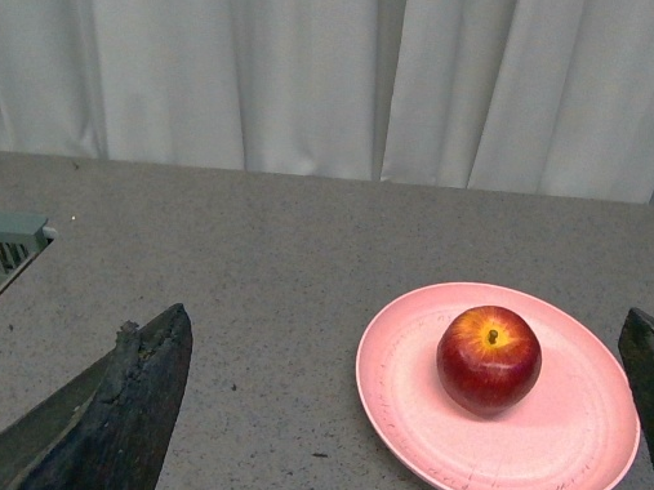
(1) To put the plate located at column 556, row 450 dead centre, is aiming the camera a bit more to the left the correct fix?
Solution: No.
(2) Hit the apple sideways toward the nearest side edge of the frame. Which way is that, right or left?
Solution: Right.
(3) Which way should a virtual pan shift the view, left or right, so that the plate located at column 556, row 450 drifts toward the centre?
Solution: Right.
